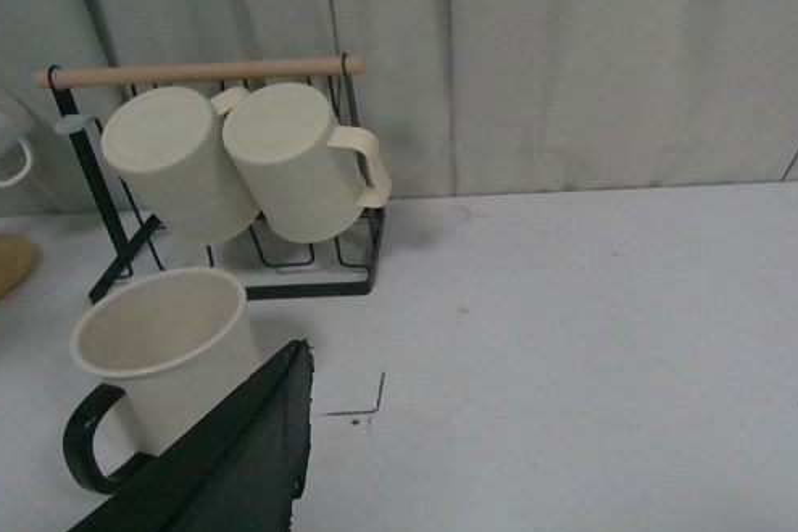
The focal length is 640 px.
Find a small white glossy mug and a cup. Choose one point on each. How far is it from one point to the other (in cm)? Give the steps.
Small white glossy mug: pixel (160, 142), depth ~ 42.0 cm
Cup: pixel (166, 344), depth ~ 41.8 cm
Gap in the image plane ~ 13.2 cm
Depth gap = 42.0 - 41.8 = 0.2 cm
Distance = sqrt(gap in the image plane**2 + depth gap**2) = sqrt(13.2**2 + 0.2**2) = 13.2 cm
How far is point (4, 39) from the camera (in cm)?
52.0
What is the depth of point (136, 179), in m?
0.42
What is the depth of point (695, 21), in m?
0.54
